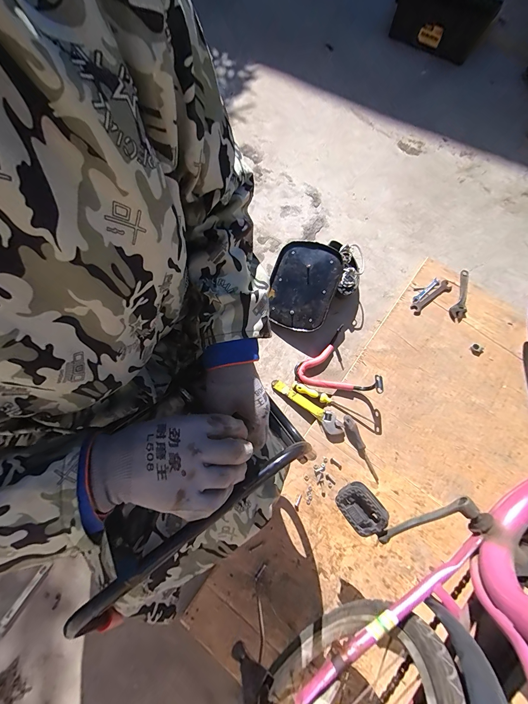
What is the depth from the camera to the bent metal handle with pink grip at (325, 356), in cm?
83.2
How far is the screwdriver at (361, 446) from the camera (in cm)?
78.9
